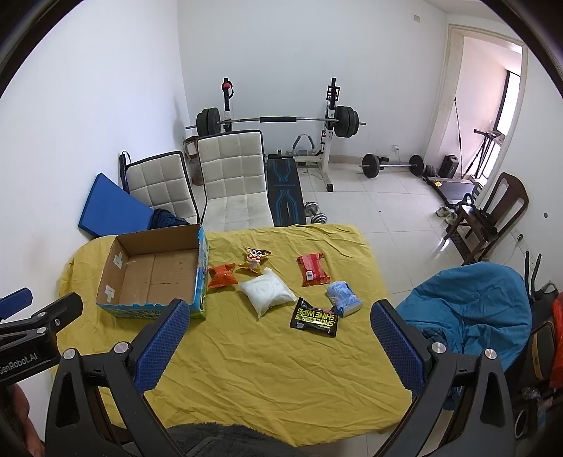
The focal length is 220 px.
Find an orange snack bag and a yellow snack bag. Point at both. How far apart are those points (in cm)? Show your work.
Orange snack bag: at (221, 276), depth ≈ 57.2 cm
Yellow snack bag: at (255, 258), depth ≈ 61.7 cm
Gap in the image plane ≈ 10.2 cm
Depth gap = 61.7 - 57.2 = 4.5 cm
Total distance = √(gap in the image plane² + depth gap²) = √(10.2² + 4.5²) = 11.1 cm
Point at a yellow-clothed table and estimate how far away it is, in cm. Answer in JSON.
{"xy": [267, 355], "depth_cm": 46.8}
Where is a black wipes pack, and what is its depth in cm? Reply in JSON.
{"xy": [314, 317], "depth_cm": 51.7}
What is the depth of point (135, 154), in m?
1.065
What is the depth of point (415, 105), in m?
1.820
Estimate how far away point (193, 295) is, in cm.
56.2
